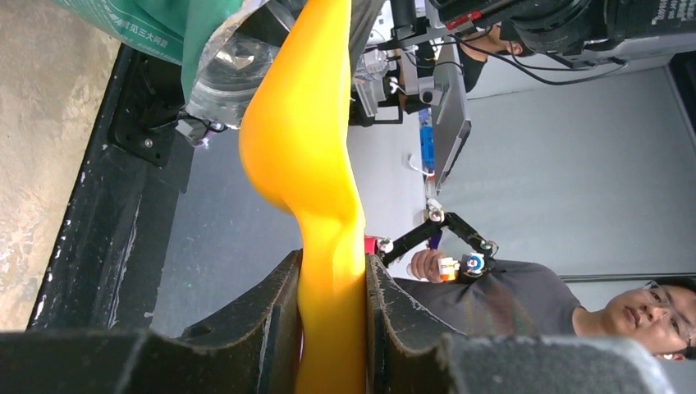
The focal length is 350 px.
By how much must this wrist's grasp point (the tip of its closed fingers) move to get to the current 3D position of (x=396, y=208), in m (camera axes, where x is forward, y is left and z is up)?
(2.624, -0.347, -0.045)

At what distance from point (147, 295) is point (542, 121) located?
333.1 centimetres

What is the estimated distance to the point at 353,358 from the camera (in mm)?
106

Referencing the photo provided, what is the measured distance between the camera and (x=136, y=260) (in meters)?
0.363

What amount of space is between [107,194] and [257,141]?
1.009ft

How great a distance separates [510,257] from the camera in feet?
9.083

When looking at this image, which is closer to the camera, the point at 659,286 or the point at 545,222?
the point at 659,286

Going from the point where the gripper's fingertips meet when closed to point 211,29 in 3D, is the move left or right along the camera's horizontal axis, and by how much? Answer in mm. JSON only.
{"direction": "left", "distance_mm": 57}

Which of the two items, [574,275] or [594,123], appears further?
[594,123]

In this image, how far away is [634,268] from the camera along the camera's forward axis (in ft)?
8.268

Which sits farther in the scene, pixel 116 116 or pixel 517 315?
pixel 517 315

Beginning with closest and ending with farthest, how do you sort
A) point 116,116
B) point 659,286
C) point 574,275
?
point 116,116 → point 659,286 → point 574,275

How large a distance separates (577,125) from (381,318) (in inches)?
136.98

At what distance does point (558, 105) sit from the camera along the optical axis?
3.031 m

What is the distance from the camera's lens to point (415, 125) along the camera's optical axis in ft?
9.687

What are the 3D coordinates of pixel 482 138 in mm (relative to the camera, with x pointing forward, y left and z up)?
(3126, -1143, 549)

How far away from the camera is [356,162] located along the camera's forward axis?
116.45 inches

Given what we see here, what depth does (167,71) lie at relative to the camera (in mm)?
393

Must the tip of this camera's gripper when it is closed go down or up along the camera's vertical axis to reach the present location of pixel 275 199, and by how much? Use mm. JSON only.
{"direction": "up", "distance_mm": 24}

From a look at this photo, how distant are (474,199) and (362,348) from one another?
3.054 m

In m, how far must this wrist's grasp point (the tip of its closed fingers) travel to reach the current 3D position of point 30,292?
0.282

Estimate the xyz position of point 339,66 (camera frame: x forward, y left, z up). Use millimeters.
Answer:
(118, 5, 45)

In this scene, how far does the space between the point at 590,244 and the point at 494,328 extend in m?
2.213

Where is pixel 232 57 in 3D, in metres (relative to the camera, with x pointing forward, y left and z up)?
(0.178, 0.061, 0.072)

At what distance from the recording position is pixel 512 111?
10.273ft

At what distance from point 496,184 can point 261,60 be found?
10.053 feet

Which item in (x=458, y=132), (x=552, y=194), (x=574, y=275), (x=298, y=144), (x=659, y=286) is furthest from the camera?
(x=552, y=194)
